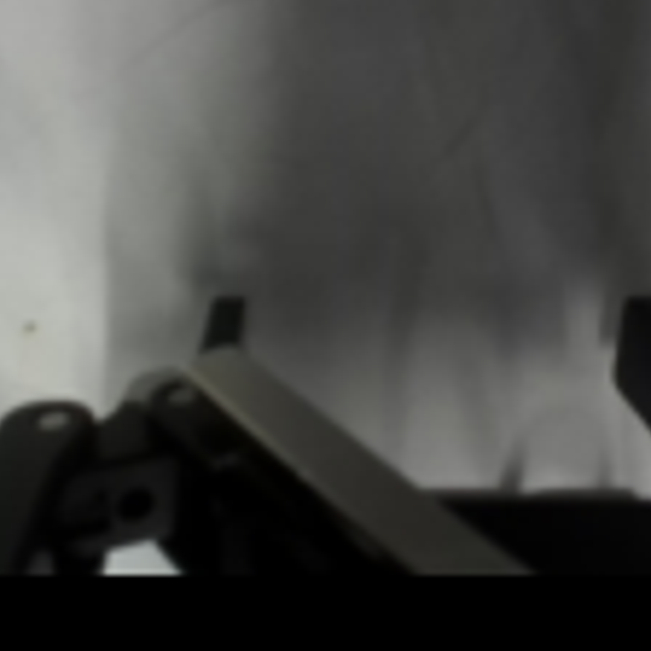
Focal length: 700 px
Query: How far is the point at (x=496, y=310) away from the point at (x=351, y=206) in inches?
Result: 1.6 inches
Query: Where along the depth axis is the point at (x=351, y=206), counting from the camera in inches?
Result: 5.9 inches
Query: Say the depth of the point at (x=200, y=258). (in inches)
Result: 6.0 inches
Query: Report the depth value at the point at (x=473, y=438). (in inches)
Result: 6.8 inches
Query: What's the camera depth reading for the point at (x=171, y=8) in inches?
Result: 5.3 inches
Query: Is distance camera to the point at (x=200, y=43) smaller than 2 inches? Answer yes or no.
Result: no
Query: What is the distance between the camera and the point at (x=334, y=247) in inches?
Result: 6.0 inches
